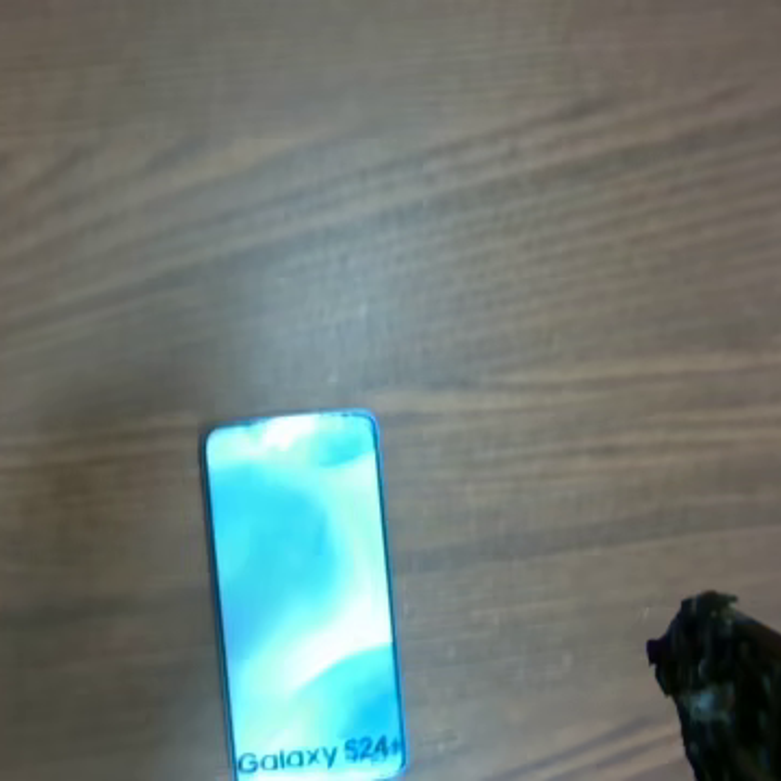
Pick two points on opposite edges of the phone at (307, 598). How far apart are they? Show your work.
Real span ≈ 7.4 cm
Opposite edges: (217, 606), (390, 591)
Span in the image = sqrt((390 - 217)^2 + (606 - 591)^2) = 174 px
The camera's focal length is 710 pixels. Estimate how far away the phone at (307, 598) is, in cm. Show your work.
Distance from the camera = focal length * real span / span in the image = 710 * 7.4 / 174 = 30.2 cm
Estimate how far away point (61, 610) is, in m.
0.299
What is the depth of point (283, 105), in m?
0.311
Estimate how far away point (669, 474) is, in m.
0.324
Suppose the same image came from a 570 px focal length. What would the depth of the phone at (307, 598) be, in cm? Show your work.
Distance from the camera = focal length * real span / span in the image = 570 * 7.4 / 174 = 24.2 cm
